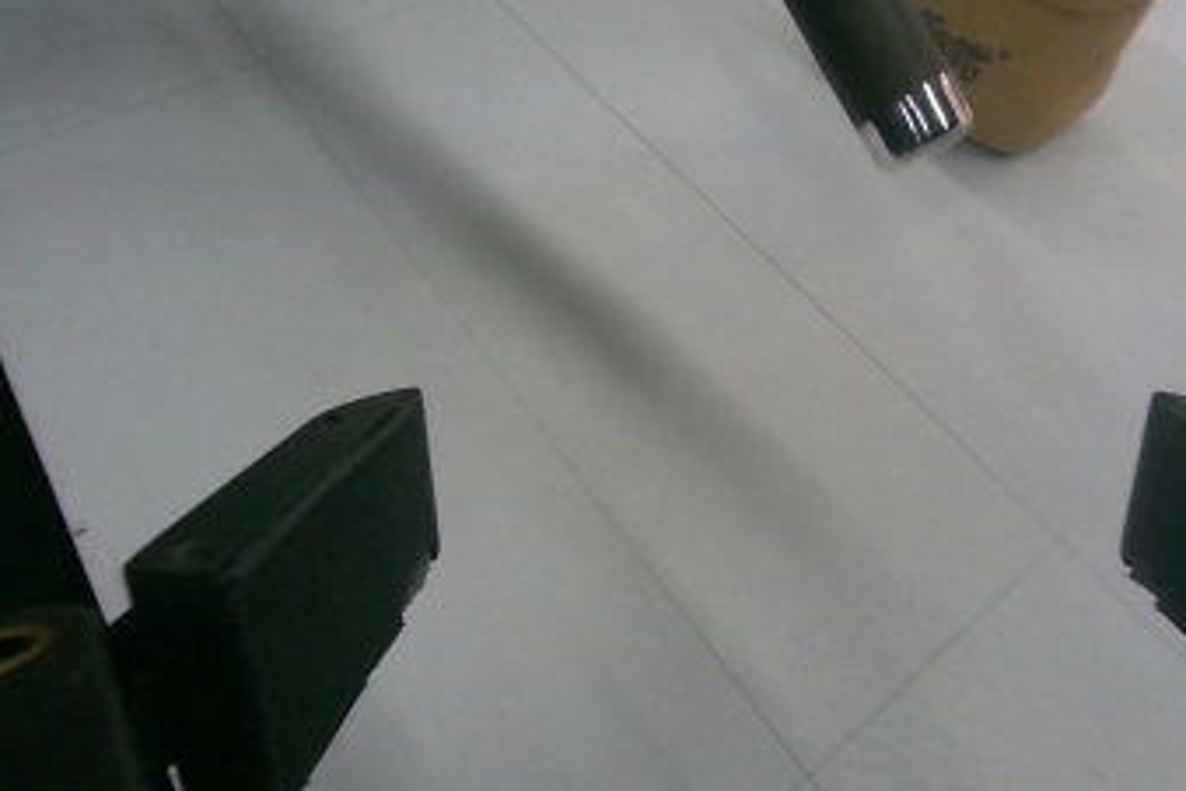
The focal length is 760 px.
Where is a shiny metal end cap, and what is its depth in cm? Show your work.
Location: (925, 124)
Edges: (873, 153), (962, 98)
Size in the image = sqrt((962 - 873)^2 + (153 - 98)^2) = 105 px
Real size ≈ 1.7 cm
Distance from the camera = focal length * real size / size in the image = 760 * 1.7 / 105 = 12.3 cm
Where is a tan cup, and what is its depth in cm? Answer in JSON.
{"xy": [1033, 26], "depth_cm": 23.7}
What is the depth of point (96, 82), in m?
0.271
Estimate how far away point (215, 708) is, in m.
0.061
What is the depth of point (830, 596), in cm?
19.3
